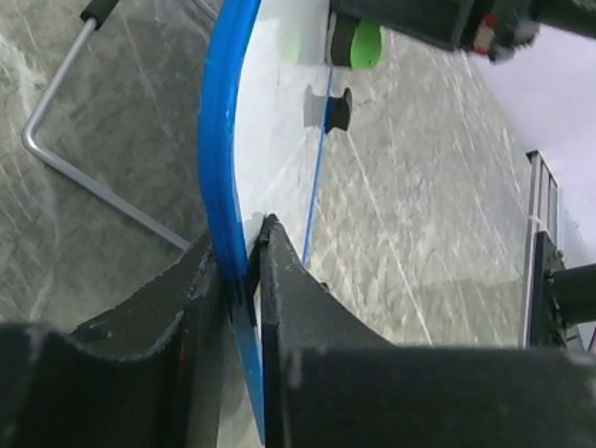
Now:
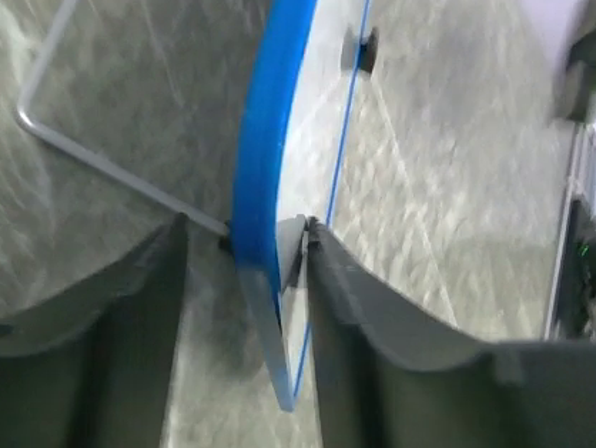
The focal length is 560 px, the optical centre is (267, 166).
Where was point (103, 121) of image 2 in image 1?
[100, 148]
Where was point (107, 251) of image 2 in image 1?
[106, 263]
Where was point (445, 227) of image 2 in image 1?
[417, 256]
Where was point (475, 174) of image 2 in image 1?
[441, 209]
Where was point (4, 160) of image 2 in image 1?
[15, 178]
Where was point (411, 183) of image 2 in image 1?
[382, 214]
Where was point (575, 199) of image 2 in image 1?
[538, 234]
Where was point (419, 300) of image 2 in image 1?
[397, 323]
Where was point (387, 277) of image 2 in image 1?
[365, 299]
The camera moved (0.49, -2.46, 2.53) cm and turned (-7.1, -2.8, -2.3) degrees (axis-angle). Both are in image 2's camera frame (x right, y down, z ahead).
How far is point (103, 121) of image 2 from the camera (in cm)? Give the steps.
In image 1: (100, 148)
Lens distortion: small
Corrected for the turn = (100, 148) rotated by (7.1, 2.8, 2.3) degrees = (130, 72)
Parallax in y = 72 - 121 = -49 px
Pixels from centre = 72 - 166 = -94 px
Depth = (focal length * move down - pixels from centre * move ahead) / parallax = (560 * (-2.46) - (-94) * 2.53) / (-49) = (-1377.6 - (-237.82)) / (-49) = -1139.78 / (-49) = 23.3 cm
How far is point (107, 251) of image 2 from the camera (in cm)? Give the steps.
In image 1: (106, 263)
Lens distortion: small
Corrected for the turn = (106, 263) rotated by (7.1, 2.8, 2.3) degrees = (135, 186)
Parallax in y = 186 - 251 = -65 px
Pixels from centre = 186 - 166 = 20 px
Depth = (focal length * move down - pixels from centre * move ahead) / parallax = (560 * (-2.46) - 20 * 2.53) / (-65) = (-1377.6 - 50.6) / (-65) = -1428.2 / (-65) = 22.0 cm
